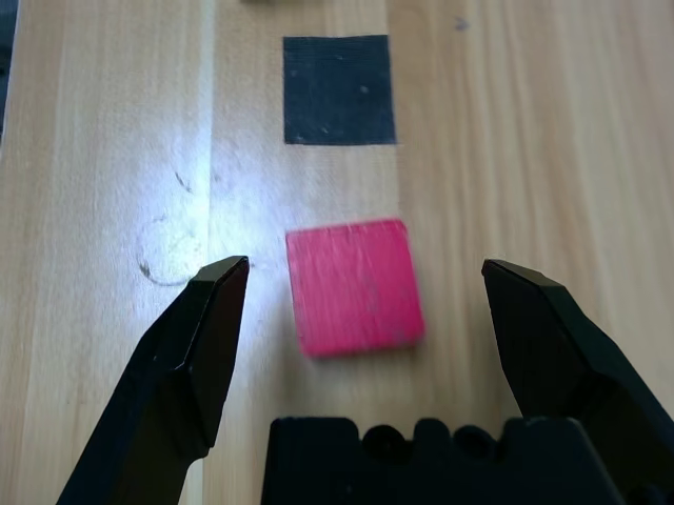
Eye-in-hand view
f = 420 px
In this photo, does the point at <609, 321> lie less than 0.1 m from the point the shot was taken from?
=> no
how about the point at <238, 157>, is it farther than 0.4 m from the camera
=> no
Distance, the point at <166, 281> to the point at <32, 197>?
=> 0.070 m
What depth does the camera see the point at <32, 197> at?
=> 0.176 m
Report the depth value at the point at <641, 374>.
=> 0.165 m
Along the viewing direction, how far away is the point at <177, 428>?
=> 0.082 m
